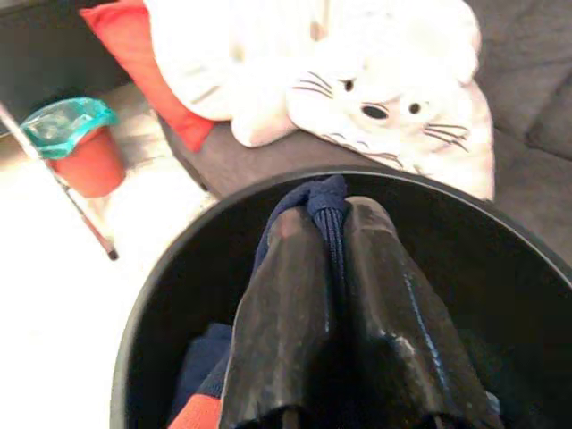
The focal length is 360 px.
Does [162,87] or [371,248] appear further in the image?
[162,87]

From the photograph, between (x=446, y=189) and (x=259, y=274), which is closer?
(x=259, y=274)

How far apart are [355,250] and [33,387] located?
1.153 m

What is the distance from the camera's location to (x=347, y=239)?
0.074 m

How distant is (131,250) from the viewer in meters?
1.144

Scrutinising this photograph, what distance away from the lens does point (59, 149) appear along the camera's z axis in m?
0.970

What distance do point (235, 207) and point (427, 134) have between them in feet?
1.350

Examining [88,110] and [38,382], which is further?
[88,110]

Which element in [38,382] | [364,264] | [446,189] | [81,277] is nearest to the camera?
[364,264]

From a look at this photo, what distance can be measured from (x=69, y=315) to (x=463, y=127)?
1099 millimetres

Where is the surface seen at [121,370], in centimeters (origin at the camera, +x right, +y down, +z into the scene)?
(-9.3, 9.0, 20.0)

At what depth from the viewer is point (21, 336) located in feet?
3.268

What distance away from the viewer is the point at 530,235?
24.2cm

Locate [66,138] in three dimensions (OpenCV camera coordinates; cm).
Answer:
(-62.6, -19.9, 101.5)

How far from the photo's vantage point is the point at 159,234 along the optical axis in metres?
1.175

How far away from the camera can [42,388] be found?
90.3 centimetres

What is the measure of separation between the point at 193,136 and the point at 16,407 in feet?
2.622

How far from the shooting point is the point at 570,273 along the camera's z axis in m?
0.220

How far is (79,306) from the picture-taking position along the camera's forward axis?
3.406 ft

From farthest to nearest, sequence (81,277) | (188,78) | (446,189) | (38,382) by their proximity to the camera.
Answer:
(81,277) > (38,382) > (188,78) > (446,189)

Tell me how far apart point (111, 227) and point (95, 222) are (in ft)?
0.211

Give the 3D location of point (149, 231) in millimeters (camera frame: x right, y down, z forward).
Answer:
(-453, 72, 1186)

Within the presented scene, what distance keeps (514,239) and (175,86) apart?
2.059 feet
